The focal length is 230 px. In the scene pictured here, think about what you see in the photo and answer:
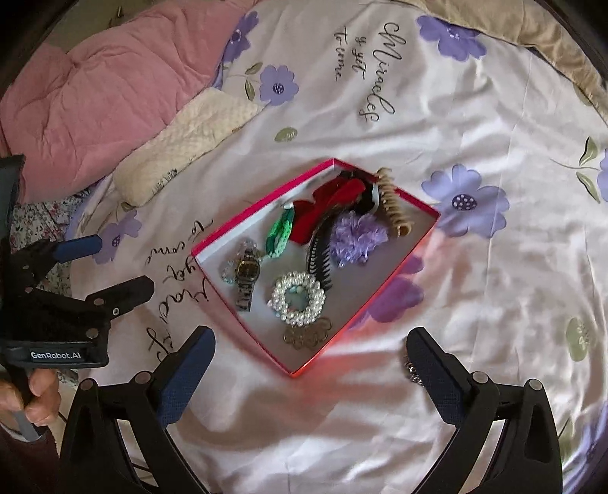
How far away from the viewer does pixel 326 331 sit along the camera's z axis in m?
0.23

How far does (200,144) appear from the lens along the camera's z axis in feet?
1.61

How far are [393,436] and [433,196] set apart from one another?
0.34 meters

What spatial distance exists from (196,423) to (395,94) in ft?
1.98

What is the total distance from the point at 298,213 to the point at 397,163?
214 mm

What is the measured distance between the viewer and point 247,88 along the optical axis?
0.57 meters

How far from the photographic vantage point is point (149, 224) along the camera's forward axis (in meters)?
0.39

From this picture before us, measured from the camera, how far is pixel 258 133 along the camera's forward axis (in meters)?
0.51

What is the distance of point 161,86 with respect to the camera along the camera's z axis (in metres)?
0.41

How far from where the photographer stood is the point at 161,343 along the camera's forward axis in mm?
223

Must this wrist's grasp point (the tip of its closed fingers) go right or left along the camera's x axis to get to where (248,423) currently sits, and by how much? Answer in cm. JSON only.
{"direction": "left", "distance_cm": 5.3}

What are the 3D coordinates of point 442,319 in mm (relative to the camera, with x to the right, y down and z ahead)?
(147, 63, 223)

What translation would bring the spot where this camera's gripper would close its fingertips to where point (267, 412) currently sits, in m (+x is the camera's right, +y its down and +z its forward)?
(-0.037, 0.096, 0.044)

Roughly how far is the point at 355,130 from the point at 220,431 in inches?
20.86

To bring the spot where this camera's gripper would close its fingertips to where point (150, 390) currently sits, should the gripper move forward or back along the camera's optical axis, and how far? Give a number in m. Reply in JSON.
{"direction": "back", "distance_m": 0.072}

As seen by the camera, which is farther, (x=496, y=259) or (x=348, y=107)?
(x=348, y=107)

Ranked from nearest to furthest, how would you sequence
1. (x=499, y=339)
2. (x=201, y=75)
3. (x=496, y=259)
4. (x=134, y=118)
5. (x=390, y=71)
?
(x=499, y=339), (x=496, y=259), (x=390, y=71), (x=134, y=118), (x=201, y=75)

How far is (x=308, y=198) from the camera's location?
0.36 m

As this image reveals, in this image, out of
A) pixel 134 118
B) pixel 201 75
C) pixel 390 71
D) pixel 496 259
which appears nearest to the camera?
pixel 496 259

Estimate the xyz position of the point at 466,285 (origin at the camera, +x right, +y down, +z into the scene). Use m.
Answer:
(0.198, 0.030, 0.244)

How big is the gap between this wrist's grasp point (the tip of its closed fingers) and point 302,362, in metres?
0.11

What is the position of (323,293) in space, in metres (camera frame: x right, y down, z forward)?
(0.016, 0.033, 0.245)

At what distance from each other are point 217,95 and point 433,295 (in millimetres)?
772

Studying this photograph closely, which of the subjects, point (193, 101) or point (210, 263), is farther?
point (193, 101)

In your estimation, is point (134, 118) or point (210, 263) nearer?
point (210, 263)

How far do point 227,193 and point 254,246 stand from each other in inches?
6.22

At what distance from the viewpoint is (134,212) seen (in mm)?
407
